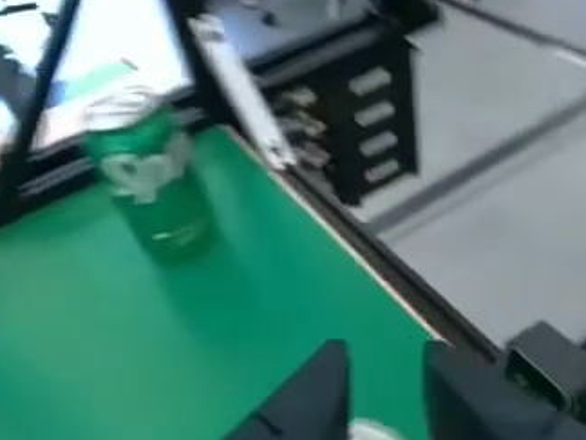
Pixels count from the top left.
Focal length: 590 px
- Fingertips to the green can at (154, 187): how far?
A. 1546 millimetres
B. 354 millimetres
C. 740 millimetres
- B
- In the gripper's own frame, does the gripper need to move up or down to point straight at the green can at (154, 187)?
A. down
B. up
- A
